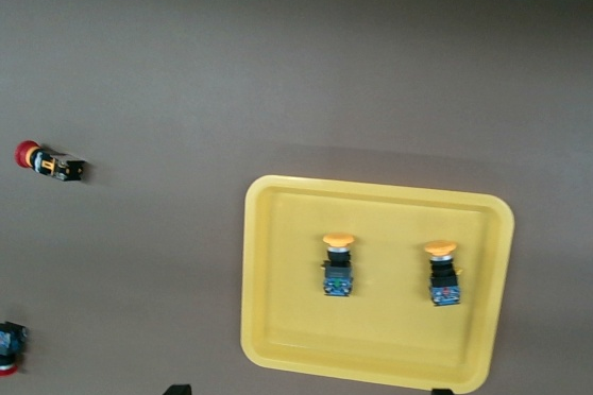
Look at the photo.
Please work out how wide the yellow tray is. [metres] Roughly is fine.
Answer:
0.33
